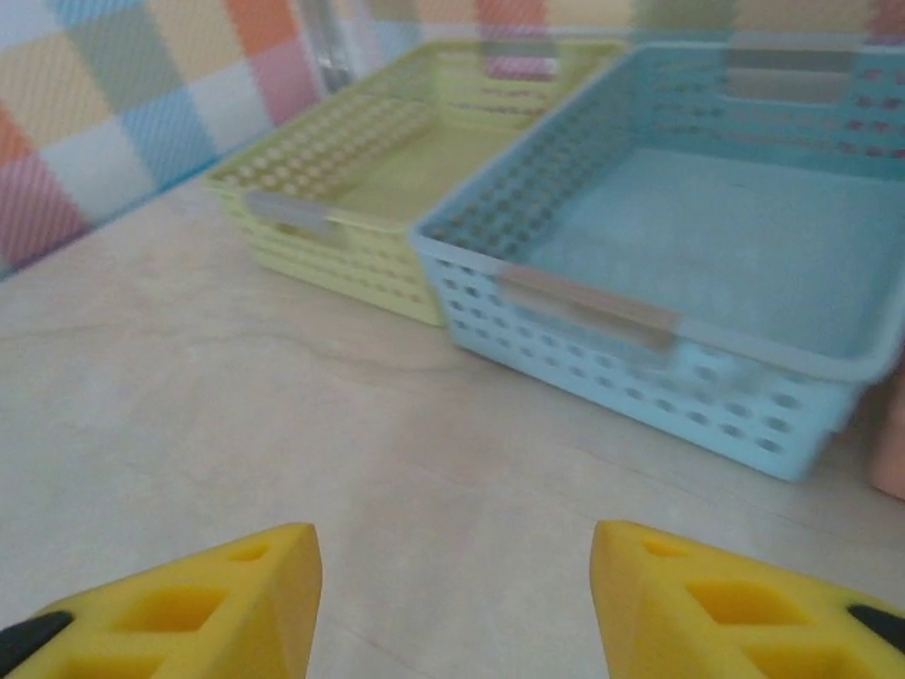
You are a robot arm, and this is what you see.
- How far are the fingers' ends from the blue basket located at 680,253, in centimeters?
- The blue basket located at 680,253 lies roughly 32.1 cm from the fingertips.
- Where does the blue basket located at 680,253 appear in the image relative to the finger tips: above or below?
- In the image, the blue basket located at 680,253 is above the finger tips.
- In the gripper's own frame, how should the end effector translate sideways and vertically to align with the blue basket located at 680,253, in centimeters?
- To center the blue basket located at 680,253 on the tool axis, the gripper moves 15.0 cm to the right and 3.5 cm down.
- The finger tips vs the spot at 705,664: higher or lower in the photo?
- The finger tips are higher in the photo.
